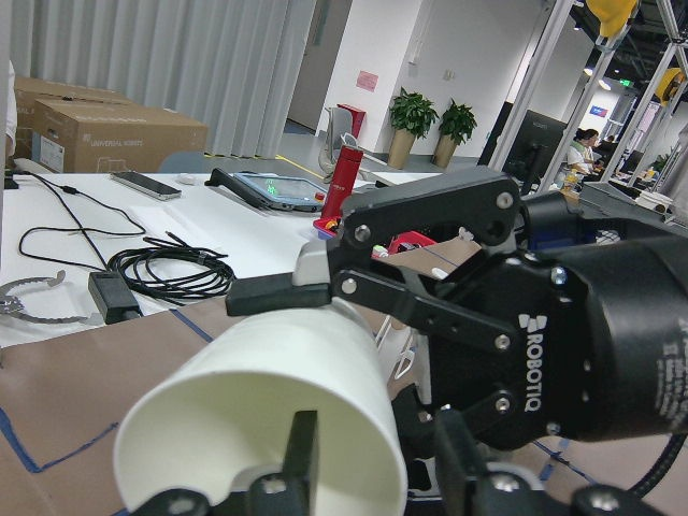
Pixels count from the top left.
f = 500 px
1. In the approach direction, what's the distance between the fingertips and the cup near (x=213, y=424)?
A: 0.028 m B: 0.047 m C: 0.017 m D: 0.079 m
C
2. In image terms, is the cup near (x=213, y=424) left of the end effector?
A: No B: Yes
B
